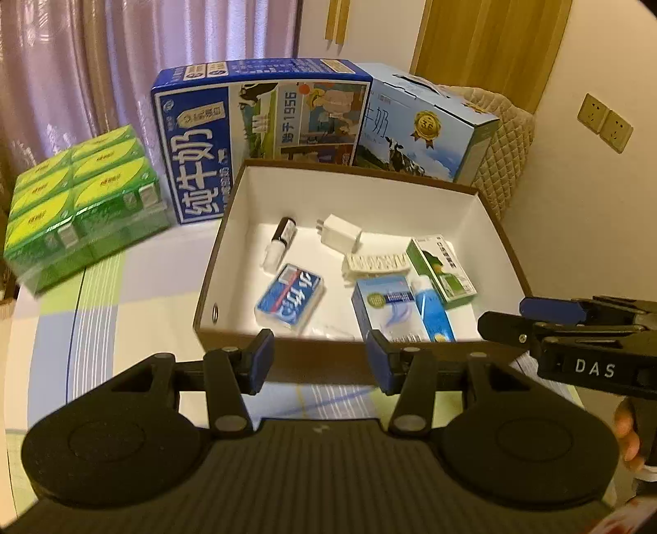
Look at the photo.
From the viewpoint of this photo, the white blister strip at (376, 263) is 38.4 centimetres away.
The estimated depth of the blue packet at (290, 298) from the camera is 34.8 centimetres.
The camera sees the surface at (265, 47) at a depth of 106.3 centimetres.
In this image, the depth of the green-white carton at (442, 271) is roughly 40.4 centimetres.
